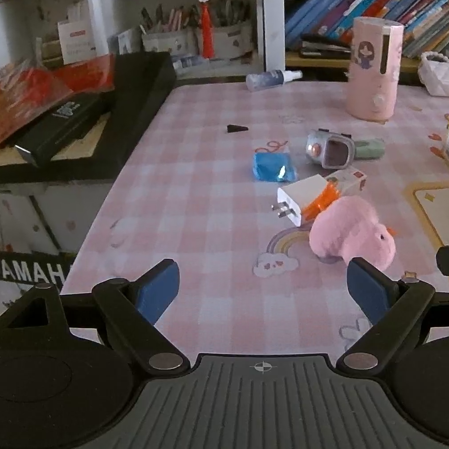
Accounting for perspective, the smaller of the pink cylinder humidifier at <373, 68> and the blue packet at <273, 167> is the blue packet.
Carrying the green strap at <371, 149> to the spray bottle at <272, 80> means a horizontal move to the left in the frame.
The horizontal direction the blue packet at <273, 167> must move in the image to reach the pink plush chick at <350, 233> is right.
Vertical direction of the pink plush chick at <350, 233> from the spray bottle at <272, 80> in the frame: down
For the pink cylinder humidifier at <373, 68> to get to the blue packet at <273, 167>, it must be dragged across the image to the left.
the pink plush chick at <350, 233> is the destination; in depth from the camera, the pink cylinder humidifier at <373, 68> goes closer
